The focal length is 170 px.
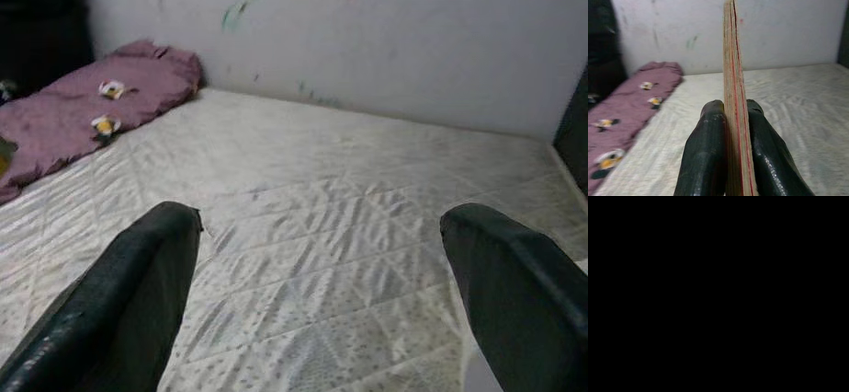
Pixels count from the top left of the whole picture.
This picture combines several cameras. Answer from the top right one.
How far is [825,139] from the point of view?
62.0 cm

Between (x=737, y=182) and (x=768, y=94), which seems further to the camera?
(x=768, y=94)

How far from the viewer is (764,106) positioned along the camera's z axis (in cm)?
86.9

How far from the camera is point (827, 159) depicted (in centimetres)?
54.6

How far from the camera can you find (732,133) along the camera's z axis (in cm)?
7.1

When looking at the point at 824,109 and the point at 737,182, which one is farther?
the point at 824,109

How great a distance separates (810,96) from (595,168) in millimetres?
1040

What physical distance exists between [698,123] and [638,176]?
25.29 inches

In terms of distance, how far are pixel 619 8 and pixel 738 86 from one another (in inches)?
65.17

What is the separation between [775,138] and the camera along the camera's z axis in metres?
0.07

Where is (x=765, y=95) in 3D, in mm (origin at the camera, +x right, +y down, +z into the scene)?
(270, -14, 974)

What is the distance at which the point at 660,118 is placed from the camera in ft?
2.97

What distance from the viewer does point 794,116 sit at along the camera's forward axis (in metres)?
0.77

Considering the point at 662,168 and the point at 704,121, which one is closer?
the point at 704,121

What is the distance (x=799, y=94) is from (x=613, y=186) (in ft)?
3.10

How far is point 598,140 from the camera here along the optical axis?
0.78 metres

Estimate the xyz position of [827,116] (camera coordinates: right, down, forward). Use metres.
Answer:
(0.487, 0.080, 0.739)
